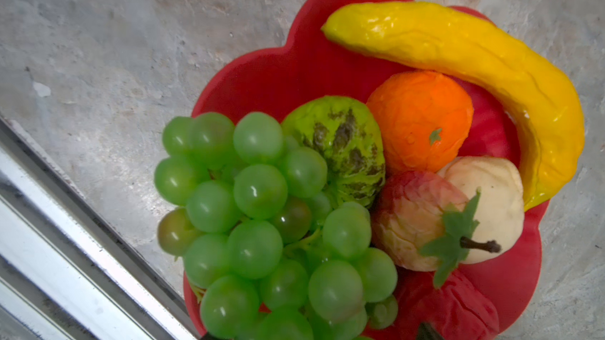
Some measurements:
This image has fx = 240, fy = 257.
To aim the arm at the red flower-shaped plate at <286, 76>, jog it 2.2 cm to the left and 8.2 cm up.
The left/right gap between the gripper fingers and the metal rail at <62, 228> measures 15.9 cm to the left.
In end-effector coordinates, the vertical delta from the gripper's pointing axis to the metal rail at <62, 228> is 0.5 cm up.
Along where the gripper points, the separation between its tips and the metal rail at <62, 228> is 5.8 cm.
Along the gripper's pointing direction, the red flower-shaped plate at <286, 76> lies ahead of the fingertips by 8.6 cm.
